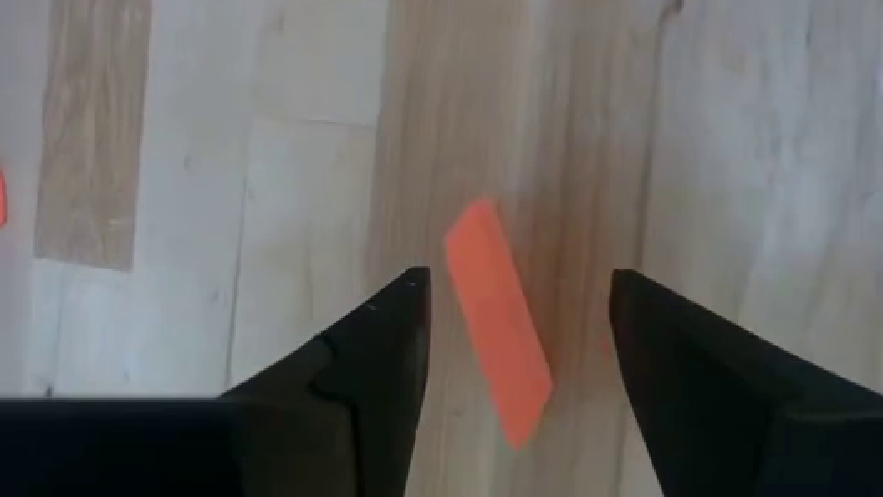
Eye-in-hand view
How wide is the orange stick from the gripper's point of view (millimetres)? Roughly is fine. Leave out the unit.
18

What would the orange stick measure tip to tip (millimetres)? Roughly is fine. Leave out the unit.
63

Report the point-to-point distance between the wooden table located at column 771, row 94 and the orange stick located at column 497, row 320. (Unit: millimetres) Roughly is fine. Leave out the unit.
89

